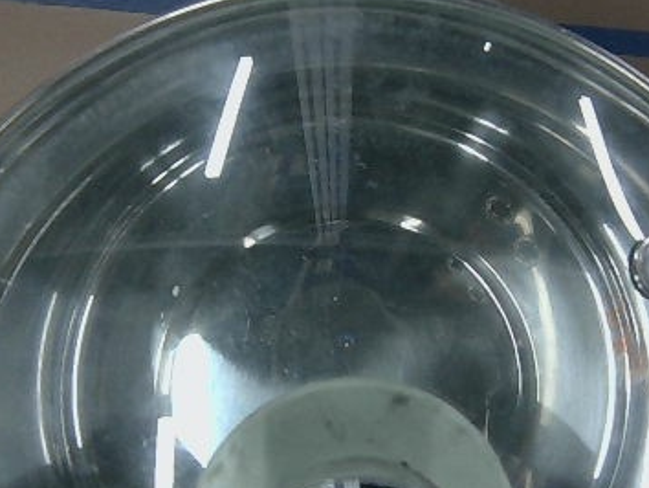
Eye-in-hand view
What distance is pixel <571, 331> from the camera at? Answer: ~23.7 cm
I'd like the distance from the camera to pixel <492, 461>. Answer: ~16.8 cm
Is pixel <96, 149> more than 40 cm from where the picture was taken? (yes/no) Answer: no
Camera distance of pixel <539, 85>? Answer: ~20.9 cm
Find the distance between pixel <598, 307> and the camera. Answer: ~23.0 cm
At what distance from the camera does pixel <547, 70> appear? Answer: ~20.6 cm
What distance is pixel <158, 109> from the camera at? Answer: ~21.1 cm
